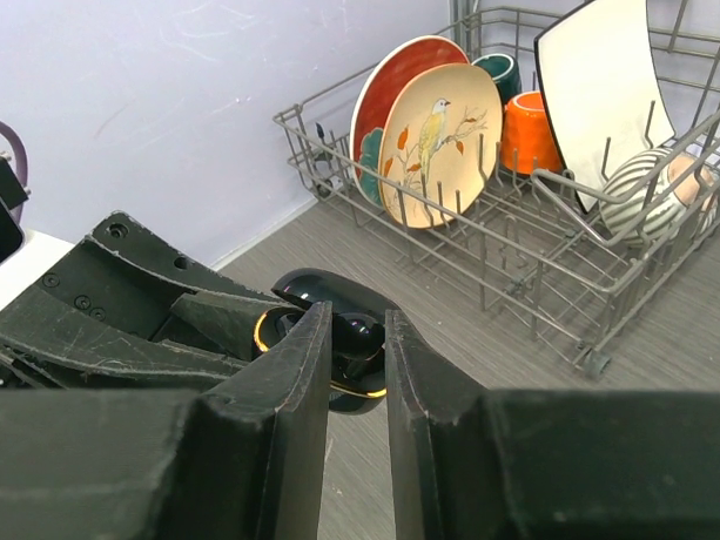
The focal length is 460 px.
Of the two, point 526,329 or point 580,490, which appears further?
point 526,329

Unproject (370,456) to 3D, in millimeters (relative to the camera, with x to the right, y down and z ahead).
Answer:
(10, 181, 447)

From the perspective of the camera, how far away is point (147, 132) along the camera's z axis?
572 millimetres

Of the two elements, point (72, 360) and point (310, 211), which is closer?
point (72, 360)

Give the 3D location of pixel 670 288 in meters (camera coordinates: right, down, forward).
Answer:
(0.349, 0.020, 0.509)

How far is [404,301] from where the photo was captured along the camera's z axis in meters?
0.56

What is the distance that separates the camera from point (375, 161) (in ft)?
1.78

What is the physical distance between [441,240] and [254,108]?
1.046 feet

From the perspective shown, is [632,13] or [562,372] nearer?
[562,372]

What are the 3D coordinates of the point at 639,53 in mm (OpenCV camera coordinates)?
(347, -269, 559)

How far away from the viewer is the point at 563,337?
49.1cm

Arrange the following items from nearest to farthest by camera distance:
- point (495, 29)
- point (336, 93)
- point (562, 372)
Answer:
point (562, 372) → point (336, 93) → point (495, 29)

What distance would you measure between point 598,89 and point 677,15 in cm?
18.0

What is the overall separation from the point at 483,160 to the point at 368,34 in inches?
11.12

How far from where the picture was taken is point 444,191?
23.51 inches

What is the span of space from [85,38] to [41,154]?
0.448 feet

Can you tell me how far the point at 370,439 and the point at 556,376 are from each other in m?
0.20

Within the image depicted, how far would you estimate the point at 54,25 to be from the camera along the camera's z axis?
0.47 m

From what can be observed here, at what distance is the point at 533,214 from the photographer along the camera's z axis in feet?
1.93

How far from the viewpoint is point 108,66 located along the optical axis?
51.2 cm

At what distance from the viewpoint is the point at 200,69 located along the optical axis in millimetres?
575

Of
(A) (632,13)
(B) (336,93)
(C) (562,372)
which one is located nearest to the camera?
(C) (562,372)

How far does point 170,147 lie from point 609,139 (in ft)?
1.78
